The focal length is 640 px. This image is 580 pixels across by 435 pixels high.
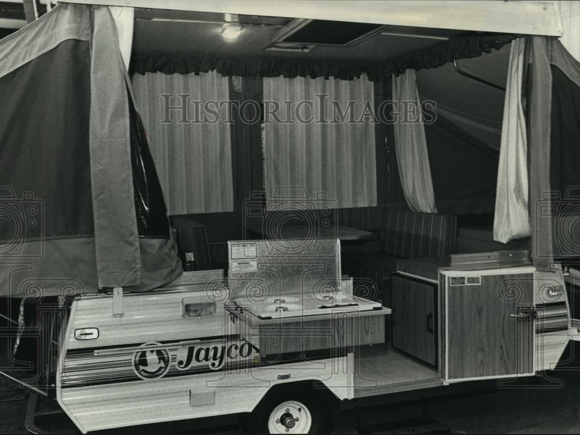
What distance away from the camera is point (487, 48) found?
4.39 m

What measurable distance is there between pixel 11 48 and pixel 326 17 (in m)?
1.64

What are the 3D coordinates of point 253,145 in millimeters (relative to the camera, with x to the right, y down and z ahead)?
(-354, -693, 6106)

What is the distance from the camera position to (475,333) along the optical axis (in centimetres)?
389

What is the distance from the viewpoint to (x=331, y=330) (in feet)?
11.2

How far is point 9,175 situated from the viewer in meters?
3.20

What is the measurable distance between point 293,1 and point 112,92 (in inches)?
42.8

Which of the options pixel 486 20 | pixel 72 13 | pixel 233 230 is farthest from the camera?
pixel 233 230

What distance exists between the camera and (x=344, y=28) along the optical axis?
4.74 metres

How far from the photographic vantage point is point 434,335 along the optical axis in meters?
4.03

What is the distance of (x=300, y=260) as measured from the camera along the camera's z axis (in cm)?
374

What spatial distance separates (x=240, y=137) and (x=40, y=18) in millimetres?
3023

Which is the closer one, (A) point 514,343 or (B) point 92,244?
(B) point 92,244

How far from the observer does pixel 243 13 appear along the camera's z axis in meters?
3.36

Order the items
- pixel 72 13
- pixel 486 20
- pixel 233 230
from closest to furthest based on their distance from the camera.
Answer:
pixel 72 13, pixel 486 20, pixel 233 230

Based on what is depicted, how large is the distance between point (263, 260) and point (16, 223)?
1330mm

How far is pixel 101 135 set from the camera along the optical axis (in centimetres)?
319

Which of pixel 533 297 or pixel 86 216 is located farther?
pixel 533 297

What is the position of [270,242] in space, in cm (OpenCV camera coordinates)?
(-11, 15, 372)

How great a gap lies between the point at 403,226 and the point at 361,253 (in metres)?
0.58

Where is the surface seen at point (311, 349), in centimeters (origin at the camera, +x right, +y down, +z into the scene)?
(12, 71, 342)

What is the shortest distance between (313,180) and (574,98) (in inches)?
107

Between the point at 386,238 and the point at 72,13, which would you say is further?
the point at 386,238
